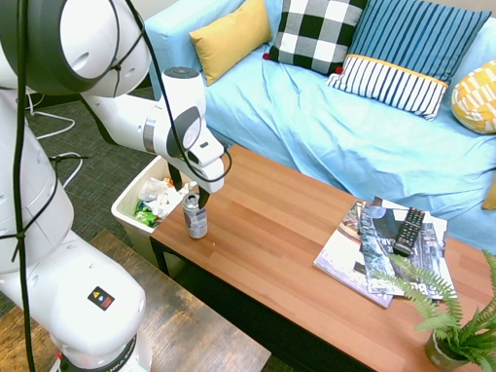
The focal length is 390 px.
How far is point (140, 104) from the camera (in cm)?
69.8
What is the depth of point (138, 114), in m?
0.69
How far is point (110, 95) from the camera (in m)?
0.51
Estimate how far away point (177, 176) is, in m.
0.95
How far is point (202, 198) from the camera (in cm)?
90.0
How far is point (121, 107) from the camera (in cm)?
69.3
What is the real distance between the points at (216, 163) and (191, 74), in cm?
19.2
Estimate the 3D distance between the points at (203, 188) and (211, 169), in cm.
8.4
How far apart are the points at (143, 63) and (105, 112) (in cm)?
20.4
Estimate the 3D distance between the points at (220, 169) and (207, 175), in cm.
3.2
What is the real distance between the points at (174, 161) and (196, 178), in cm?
7.7
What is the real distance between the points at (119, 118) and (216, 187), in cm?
25.7
